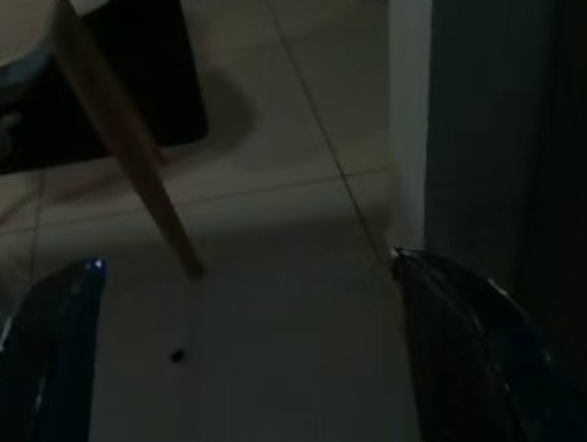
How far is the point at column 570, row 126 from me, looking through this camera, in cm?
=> Roughly 83.6 centimeters.
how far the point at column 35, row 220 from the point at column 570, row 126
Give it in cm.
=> Estimated: 90.0 centimeters.
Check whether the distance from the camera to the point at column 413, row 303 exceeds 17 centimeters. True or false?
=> false
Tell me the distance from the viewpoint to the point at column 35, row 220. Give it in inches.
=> Its depth is about 53.4 inches.
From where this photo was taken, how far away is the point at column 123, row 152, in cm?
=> 100.1 centimeters.
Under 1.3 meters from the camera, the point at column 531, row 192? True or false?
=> true
